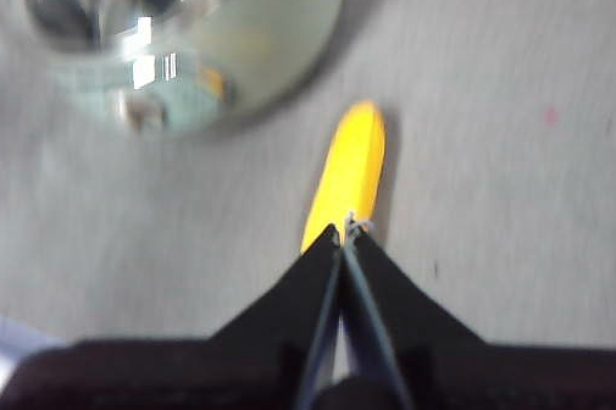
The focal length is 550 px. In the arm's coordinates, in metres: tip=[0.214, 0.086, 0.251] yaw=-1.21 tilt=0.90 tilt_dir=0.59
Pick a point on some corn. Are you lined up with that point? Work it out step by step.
Corn: pixel (349, 170)
Spot straight below the gripper: (455, 353)
Error right in the image ≈ -0.056 m
Error up in the image ≈ 0.110 m
Image right, in the arm's axes = (cos(yaw), sin(yaw)) = (cos(-1.21), sin(-1.21)) = (0.353, -0.936)
Image up, in the arm's axes = (-sin(yaw), cos(yaw)) = (0.936, 0.353)
Move = error right × image right + error up × image up = -0.056 × (0.353, -0.936) + 0.110 × (0.936, 0.353) = (0.083, 0.091) m
Goal = tip + move = (0.214, 0.086) + (0.083, 0.091) = (0.297, 0.177) m
Distance to move = √(0.083² + 0.091²) = 0.123 m
Lined up (within 0.02 m)? 0.123 ≥ 0.02, so no
